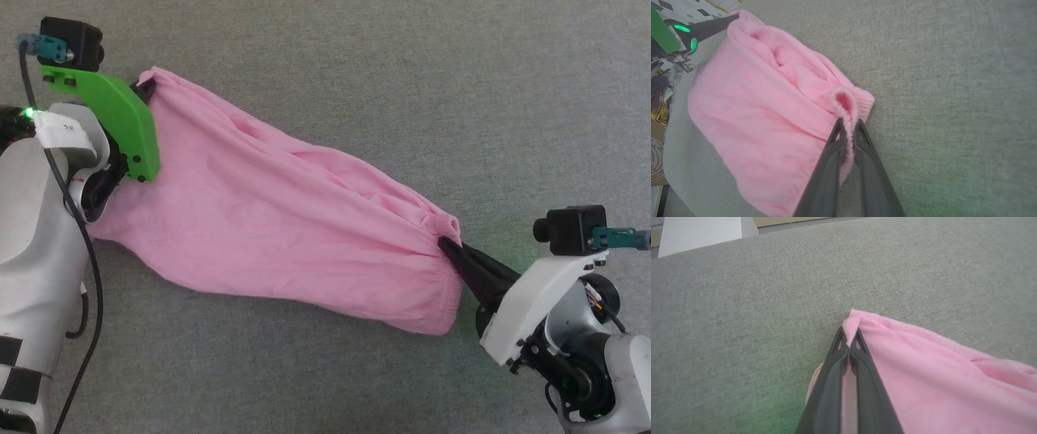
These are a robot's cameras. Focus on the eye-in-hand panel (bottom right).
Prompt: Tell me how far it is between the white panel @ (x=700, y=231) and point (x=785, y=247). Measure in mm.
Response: 404 mm

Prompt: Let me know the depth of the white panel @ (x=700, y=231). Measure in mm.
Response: 333 mm

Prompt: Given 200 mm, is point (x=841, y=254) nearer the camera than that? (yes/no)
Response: yes

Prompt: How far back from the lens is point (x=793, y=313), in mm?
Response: 99 mm

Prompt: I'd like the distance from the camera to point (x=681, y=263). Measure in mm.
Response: 103 mm

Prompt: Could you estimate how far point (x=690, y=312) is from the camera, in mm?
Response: 92 mm

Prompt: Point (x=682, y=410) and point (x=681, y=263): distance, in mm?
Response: 102 mm

